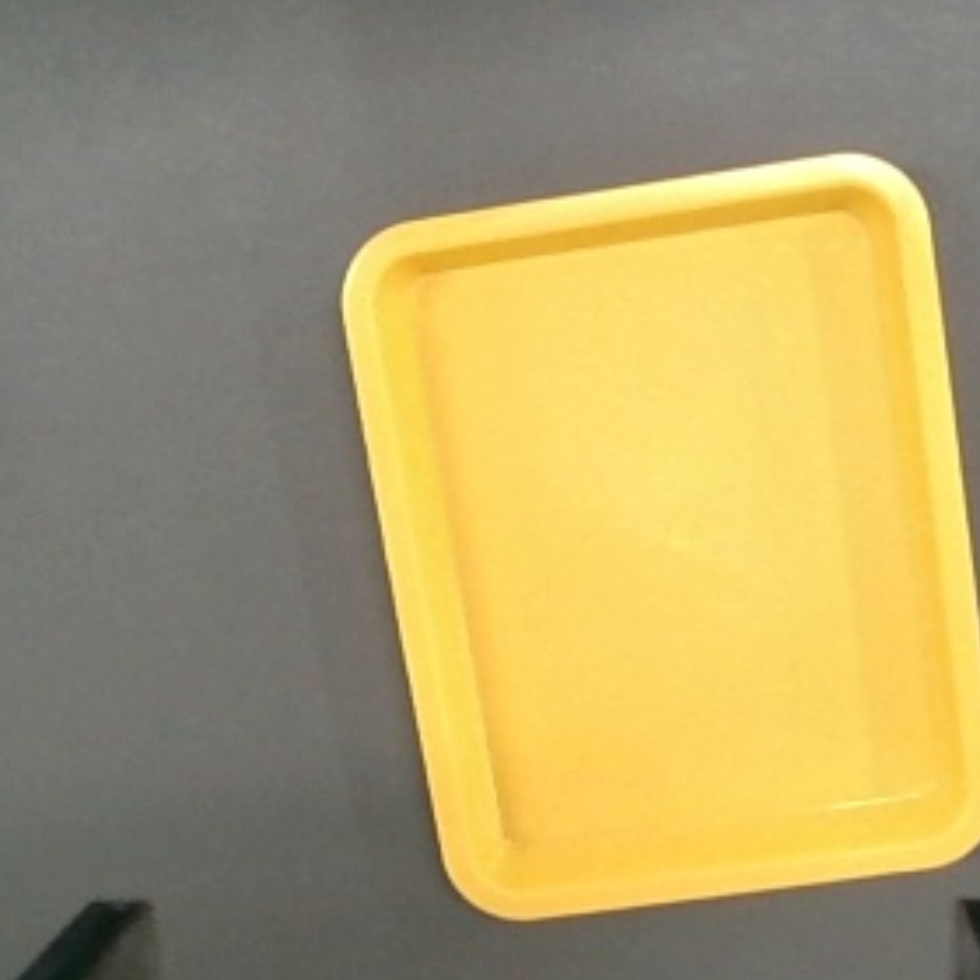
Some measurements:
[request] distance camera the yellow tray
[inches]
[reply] 25.6 inches.
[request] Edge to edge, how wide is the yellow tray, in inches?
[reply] 10.6 inches.
